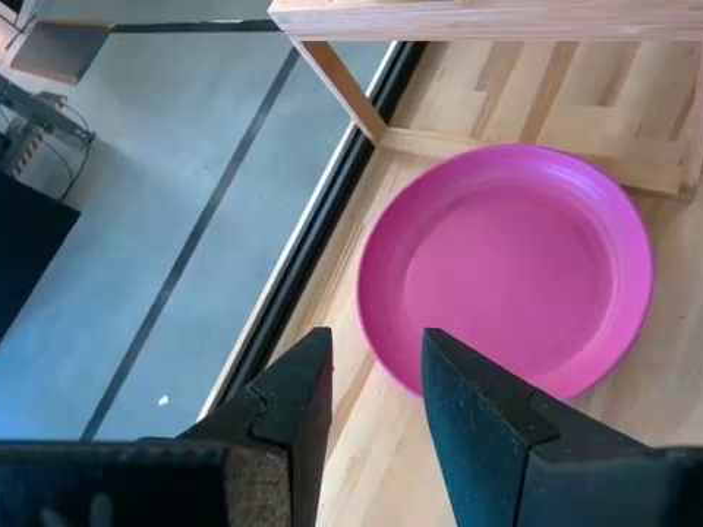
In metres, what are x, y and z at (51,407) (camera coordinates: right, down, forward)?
(-1.283, 0.618, 1.977)

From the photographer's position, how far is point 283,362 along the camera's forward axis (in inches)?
3.31

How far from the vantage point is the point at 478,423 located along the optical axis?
0.075 metres

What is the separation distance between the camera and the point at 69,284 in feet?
7.449

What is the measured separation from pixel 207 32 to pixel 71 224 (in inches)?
49.67

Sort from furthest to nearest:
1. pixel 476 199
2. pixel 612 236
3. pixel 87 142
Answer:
1. pixel 87 142
2. pixel 476 199
3. pixel 612 236

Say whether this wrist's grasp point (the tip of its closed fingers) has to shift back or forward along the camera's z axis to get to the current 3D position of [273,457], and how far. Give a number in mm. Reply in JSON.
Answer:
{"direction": "back", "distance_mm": 62}

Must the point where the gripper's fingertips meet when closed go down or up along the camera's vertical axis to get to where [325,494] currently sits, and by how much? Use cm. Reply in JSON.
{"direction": "down", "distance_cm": 15.0}

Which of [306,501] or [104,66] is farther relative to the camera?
[104,66]

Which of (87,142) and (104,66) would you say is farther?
(104,66)

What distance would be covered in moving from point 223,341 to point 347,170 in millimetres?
1348

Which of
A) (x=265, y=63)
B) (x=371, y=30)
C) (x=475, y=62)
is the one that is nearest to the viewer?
(x=371, y=30)

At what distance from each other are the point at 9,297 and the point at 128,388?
41.08 inches

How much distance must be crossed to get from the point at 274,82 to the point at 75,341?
4.767ft

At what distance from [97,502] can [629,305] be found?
1.003 feet

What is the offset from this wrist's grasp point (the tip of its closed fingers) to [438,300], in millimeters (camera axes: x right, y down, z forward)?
(58, 8, 247)

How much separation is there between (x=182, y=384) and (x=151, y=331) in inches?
12.13

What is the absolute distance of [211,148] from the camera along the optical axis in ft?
6.948

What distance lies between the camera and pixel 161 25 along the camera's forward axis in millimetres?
2858

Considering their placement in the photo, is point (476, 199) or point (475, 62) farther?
point (475, 62)

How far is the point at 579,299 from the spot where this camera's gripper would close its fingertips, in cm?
24.4

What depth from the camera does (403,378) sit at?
0.325 m

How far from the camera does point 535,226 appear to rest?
1.122 feet

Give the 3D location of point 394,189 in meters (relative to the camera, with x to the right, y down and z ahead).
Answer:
(0.038, -0.065, 0.420)

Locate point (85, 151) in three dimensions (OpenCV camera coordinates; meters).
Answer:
(-1.560, -0.658, 2.733)

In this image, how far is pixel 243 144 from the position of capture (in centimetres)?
200.9

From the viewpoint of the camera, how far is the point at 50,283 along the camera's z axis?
235.7cm
